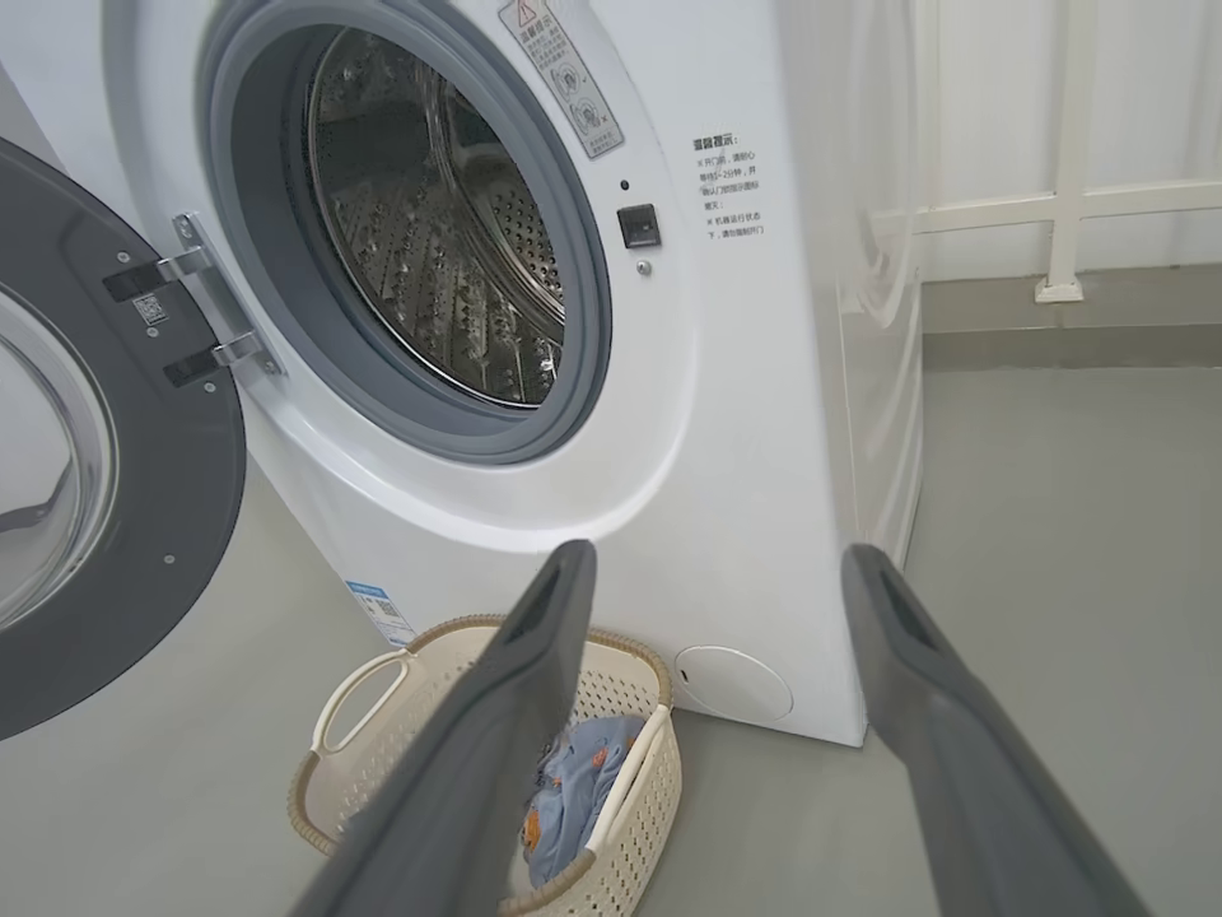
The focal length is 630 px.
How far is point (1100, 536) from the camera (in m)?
0.67
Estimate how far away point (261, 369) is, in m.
0.53
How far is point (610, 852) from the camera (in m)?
0.38
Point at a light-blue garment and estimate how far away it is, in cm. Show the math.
Pixel: (578, 772)
Edge pixels: (529, 874), (604, 717)
Span in the image = sqrt((604 - 529)**2 + (874 - 717)**2) = 174 px
Actual span ~ 12.6 cm
Depth = focal length * actual span / span in the image = 630 * 12.6 / 174 = 45.6 cm
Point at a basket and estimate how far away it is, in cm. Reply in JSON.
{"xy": [624, 685], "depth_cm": 54.6}
